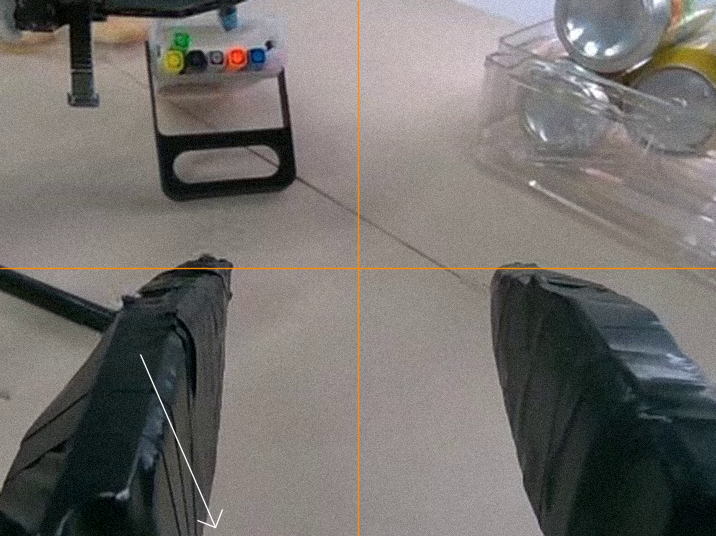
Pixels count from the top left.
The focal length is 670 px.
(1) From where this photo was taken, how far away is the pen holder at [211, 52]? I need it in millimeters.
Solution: 325mm
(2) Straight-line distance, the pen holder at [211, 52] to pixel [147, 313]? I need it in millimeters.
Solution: 278mm
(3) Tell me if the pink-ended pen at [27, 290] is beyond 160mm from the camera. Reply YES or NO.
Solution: YES
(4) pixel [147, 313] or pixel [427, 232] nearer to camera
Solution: pixel [147, 313]
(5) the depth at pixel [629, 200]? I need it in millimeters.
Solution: 378mm
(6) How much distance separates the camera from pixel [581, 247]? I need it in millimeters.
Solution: 360mm
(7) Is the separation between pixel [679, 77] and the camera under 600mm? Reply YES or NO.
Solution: YES
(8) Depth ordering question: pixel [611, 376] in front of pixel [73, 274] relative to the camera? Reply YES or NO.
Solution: YES
